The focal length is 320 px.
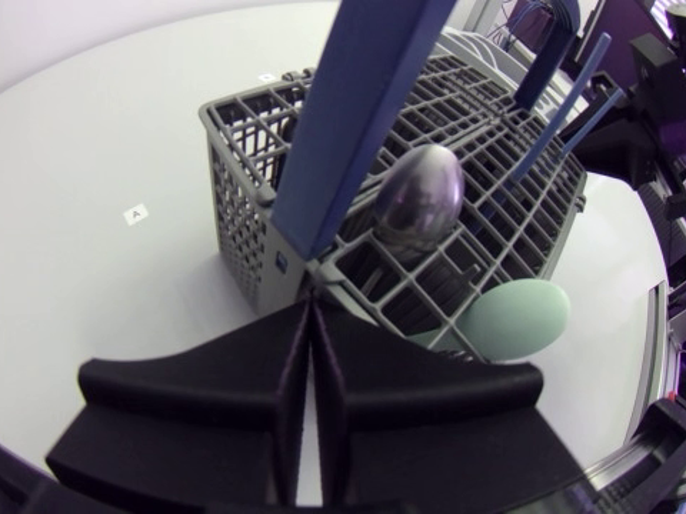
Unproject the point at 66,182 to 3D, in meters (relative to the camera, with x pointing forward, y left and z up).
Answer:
(0.198, 0.237, 0.061)

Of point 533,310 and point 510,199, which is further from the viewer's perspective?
point 510,199

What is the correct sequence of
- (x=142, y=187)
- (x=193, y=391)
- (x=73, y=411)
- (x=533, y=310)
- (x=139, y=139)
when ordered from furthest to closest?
(x=139, y=139)
(x=142, y=187)
(x=73, y=411)
(x=533, y=310)
(x=193, y=391)

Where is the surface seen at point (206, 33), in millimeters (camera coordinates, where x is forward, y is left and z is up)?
(371, 199, 336)

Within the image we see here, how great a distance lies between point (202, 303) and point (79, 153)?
7.79 inches

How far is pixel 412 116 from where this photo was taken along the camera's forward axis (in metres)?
0.16

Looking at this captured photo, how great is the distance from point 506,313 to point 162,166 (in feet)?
0.87

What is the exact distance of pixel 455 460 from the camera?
0.04 meters

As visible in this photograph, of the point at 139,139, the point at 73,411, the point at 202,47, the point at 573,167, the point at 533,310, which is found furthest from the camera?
the point at 202,47

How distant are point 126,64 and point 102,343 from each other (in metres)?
0.36

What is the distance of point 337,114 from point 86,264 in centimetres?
21.4

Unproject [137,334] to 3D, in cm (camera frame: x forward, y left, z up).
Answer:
(16.8, 12.5, -5.1)

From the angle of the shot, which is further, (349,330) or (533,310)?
(533,310)

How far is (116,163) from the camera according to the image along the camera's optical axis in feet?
0.73

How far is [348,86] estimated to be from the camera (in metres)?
0.06

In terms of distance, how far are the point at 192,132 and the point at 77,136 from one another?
12.6 cm

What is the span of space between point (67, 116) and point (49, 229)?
15.8cm

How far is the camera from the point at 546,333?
101mm

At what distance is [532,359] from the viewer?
0.780 ft

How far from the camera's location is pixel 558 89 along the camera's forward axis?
79.6 centimetres

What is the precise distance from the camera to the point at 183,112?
272 millimetres

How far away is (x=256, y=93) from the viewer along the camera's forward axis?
0.13 metres

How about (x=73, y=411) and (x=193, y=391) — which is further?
(x=73, y=411)
